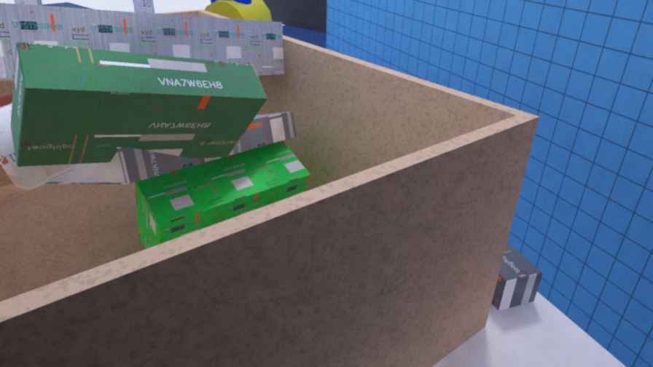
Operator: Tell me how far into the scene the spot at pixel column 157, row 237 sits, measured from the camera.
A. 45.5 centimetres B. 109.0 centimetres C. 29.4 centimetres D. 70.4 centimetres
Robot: A. 45.5 centimetres
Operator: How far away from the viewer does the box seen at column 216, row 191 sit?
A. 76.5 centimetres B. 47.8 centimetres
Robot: B. 47.8 centimetres
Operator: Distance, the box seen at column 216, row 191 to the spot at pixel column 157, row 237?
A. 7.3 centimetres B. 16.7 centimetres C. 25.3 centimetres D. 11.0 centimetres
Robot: A. 7.3 centimetres
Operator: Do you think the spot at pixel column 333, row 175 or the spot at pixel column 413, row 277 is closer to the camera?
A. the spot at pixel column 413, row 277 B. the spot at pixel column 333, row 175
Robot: A. the spot at pixel column 413, row 277
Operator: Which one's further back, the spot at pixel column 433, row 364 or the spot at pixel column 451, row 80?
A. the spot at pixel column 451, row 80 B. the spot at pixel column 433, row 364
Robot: A. the spot at pixel column 451, row 80
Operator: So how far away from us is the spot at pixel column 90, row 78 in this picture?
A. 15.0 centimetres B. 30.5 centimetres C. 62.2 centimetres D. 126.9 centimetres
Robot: B. 30.5 centimetres
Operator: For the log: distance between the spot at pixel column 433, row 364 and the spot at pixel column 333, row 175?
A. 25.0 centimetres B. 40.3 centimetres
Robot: A. 25.0 centimetres
